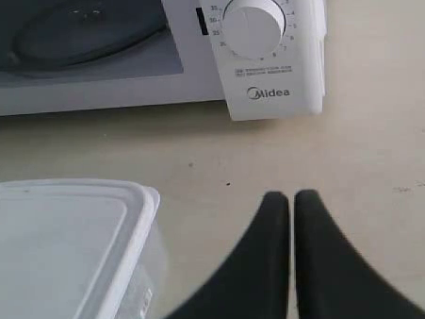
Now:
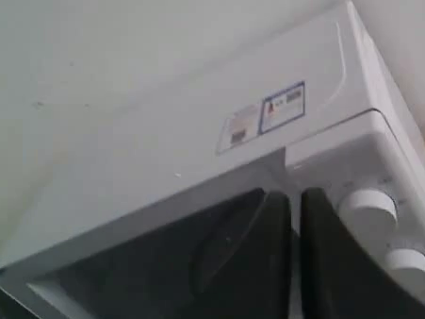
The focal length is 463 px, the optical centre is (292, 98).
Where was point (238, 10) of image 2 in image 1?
out of view
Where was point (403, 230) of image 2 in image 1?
out of view
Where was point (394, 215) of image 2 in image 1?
out of view
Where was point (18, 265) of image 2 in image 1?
out of view
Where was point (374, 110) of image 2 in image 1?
out of view
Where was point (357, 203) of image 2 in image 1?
out of view
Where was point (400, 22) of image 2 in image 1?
out of view
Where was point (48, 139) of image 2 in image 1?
out of view
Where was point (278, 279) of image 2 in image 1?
on the gripper
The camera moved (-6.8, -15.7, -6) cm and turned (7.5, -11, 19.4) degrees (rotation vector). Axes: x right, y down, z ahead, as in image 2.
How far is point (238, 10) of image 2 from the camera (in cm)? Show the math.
In image 1: out of view, so can't triangulate
Estimated depth ~ 62.7 cm
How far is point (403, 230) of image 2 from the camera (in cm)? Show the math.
In image 1: out of view, so can't triangulate
Estimated depth ~ 38.2 cm
